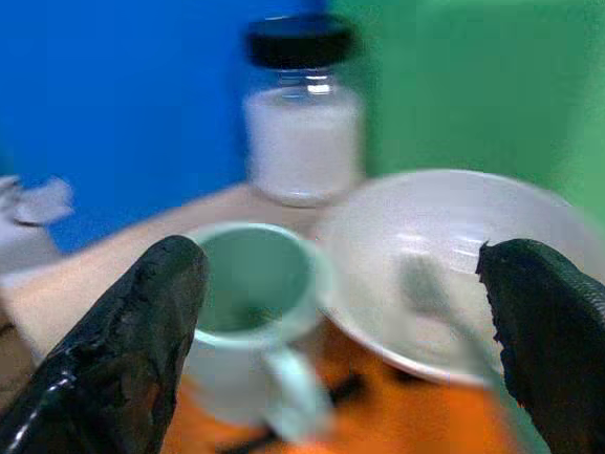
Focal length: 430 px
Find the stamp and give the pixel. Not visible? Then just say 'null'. null
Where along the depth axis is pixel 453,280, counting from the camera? around 11.3 inches
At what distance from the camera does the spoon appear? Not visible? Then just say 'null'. around 11.2 inches
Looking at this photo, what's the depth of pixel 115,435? around 2.5 inches
